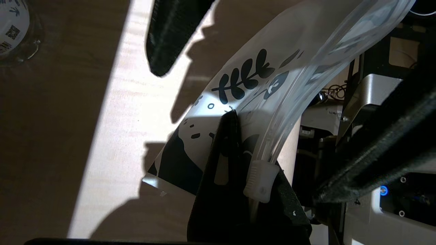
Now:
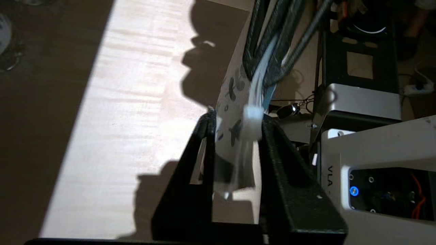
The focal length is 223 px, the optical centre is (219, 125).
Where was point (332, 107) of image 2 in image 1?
[368, 101]
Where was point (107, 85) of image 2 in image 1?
[131, 77]
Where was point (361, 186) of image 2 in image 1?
[391, 186]
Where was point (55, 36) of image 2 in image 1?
[75, 20]
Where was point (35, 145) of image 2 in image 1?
[60, 141]
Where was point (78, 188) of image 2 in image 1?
[104, 187]
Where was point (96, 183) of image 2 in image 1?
[122, 182]
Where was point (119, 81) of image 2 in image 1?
[144, 73]
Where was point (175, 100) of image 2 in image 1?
hidden
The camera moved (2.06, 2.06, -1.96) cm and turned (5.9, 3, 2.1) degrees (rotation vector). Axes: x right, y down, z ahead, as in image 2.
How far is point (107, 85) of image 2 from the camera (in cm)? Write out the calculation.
In image 1: (131, 77)
Lens distortion: small
With the camera's turn undone = (131, 77) rotated by (-5.9, -3, -2.1) degrees = (117, 103)
Parallax in y = 103 - 85 = 18 px
Pixels from centre = 103 - 125 = -22 px
Depth = (focal length × move down - pixels from centre × move ahead) / parallax = (223 × 2.06 - (-22) × (-1.96)) / 18 = (459.38 - 43.12) / 18 = 416.26 / 18 = 23.1 cm
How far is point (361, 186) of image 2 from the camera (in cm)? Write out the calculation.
In image 1: (391, 186)
Lens distortion: small
With the camera's turn undone = (391, 186) rotated by (-5.9, -3, -2.1) degrees = (381, 202)
Parallax in x = 381 - 361 = 20 px
Pixels from centre = 381 - 219 = 162 px
Depth = (focal length × move right - pixels from centre × move ahead) / parallax = (223 × 2.06 - 162 × (-1.96)) / 20 = (459.38 - (-317.52)) / 20 = 776.9 / 20 = 38.8 cm
